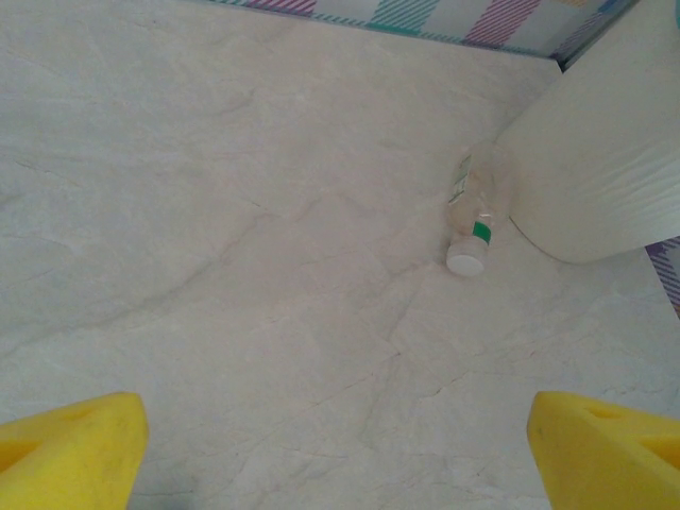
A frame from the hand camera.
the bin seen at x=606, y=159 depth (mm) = 411
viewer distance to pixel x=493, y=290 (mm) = 481
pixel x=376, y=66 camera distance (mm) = 543
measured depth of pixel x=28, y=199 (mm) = 329
